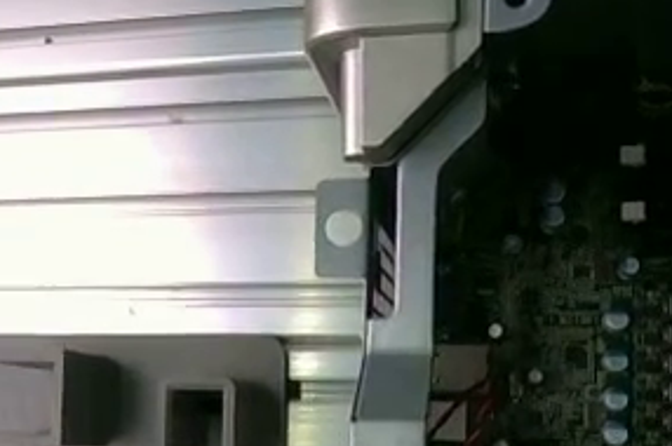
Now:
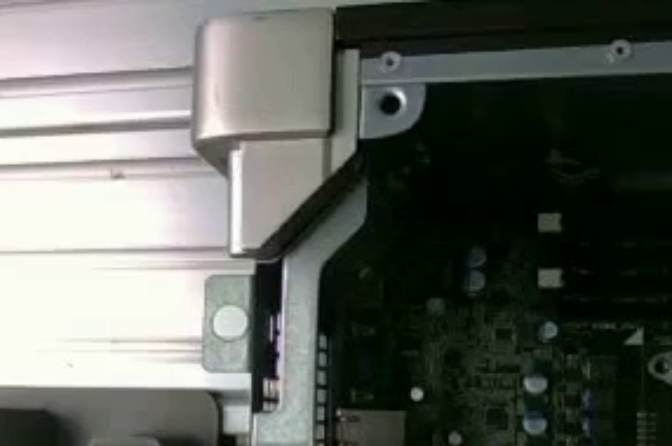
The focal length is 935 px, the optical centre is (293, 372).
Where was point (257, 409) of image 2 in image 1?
[370, 316]
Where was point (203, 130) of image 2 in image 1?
[318, 27]
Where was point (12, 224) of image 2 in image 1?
[72, 170]
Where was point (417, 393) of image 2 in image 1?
[495, 330]
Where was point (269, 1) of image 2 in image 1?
out of view
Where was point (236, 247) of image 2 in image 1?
[352, 147]
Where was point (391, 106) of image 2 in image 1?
out of view
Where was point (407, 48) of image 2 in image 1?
out of view
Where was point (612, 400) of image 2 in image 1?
out of view
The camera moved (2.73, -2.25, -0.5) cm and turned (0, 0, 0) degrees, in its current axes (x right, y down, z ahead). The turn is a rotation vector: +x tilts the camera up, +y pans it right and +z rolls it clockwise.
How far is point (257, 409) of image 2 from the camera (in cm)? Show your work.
In image 1: (370, 316)
Lens distortion: small
Corrected for the turn = (370, 316) rotated by (0, 0, 0) degrees = (370, 316)
Parallax in x = 370 - 257 = 113 px
Pixels from centre = 370 - 293 = 77 px
Depth = (focal length * move right - pixels from centre * move ahead) / parallax = (935 * 2.73 - 77 * (-0.5)) / 113 = (2552.55 - (-38.5)) / 113 = 2591.05 / 113 = 22.9 cm
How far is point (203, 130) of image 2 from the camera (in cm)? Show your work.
In image 1: (318, 27)
Lens distortion: small
Corrected for the turn = (318, 27) rotated by (0, 0, 0) degrees = (318, 27)
Parallax in x = 318 - 203 = 115 px
Pixels from centre = 318 - 293 = 25 px
Depth = (focal length * move right - pixels from centre * move ahead) / parallax = (935 * 2.73 - 25 * (-0.5)) / 115 = (2552.55 - (-12.5)) / 115 = 2565.05 / 115 = 22.3 cm
